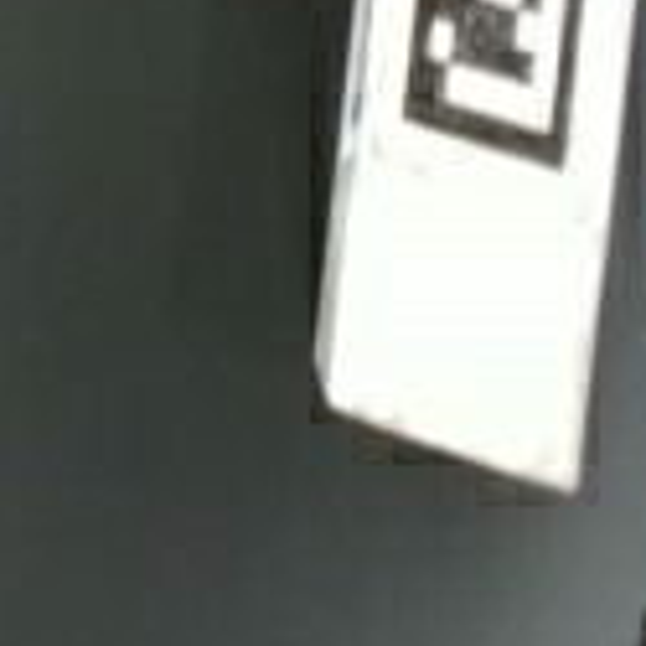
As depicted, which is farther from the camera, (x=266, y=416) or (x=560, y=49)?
(x=266, y=416)

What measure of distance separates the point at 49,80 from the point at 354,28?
0.05 m

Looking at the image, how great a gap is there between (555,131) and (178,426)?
0.205ft

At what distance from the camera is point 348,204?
0.10 m

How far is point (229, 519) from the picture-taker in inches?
5.13

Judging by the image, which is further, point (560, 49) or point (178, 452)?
point (178, 452)

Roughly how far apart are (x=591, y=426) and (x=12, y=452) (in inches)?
3.60

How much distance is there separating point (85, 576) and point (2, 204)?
0.119 feet

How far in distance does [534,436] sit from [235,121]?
5.4 centimetres

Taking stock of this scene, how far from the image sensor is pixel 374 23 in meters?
0.10

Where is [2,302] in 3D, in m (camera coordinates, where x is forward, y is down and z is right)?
(0.127, -0.002, -0.051)

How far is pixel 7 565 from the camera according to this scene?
12.9cm

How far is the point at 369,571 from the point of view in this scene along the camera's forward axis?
132 mm

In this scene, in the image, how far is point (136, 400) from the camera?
0.423 ft

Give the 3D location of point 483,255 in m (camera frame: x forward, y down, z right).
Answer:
(0.100, -0.005, 0.019)

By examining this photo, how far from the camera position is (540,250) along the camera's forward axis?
10.1 centimetres

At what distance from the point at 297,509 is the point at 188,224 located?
31 mm

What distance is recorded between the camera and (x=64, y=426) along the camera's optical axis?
0.13 meters

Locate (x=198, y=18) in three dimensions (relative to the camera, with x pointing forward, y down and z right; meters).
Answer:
(0.127, -0.027, -0.020)

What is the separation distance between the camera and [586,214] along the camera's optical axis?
0.10 meters
